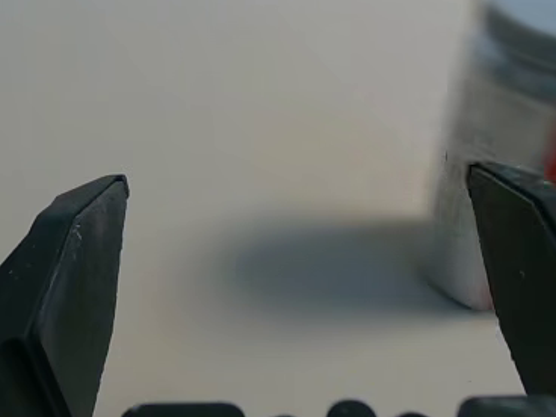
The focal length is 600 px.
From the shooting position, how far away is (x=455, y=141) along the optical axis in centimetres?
19.6

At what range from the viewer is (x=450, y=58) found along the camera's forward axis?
15.04 inches

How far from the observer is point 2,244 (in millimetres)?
251

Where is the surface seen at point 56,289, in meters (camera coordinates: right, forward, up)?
(-0.032, 0.086, -0.012)

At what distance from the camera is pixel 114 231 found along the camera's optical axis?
11.3cm

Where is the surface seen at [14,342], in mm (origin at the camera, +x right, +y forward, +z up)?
(-34, 76, -17)

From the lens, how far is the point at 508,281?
0.108 m

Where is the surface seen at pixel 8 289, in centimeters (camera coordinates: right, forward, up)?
(-3.8, 8.3, -1.1)

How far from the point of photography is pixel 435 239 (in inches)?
9.05

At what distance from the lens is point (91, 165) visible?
290mm

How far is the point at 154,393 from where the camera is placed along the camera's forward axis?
0.209m

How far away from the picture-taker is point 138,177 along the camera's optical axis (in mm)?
287
